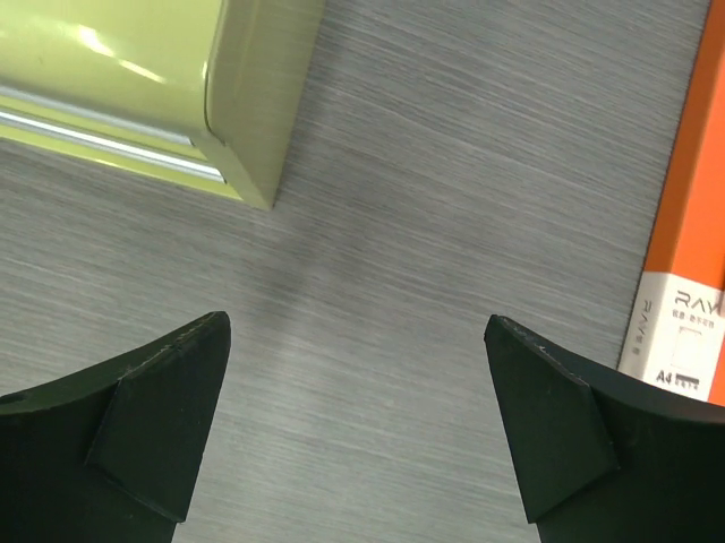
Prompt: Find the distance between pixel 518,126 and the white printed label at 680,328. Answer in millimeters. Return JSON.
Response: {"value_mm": 176}

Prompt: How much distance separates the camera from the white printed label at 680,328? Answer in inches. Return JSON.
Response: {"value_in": 11.7}

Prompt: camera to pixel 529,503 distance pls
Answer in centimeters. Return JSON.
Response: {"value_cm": 10.9}

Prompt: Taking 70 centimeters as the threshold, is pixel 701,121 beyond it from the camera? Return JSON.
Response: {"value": false}

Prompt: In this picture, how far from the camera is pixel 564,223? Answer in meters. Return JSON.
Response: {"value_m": 0.307}

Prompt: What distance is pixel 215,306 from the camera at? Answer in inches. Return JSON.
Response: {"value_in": 10.9}

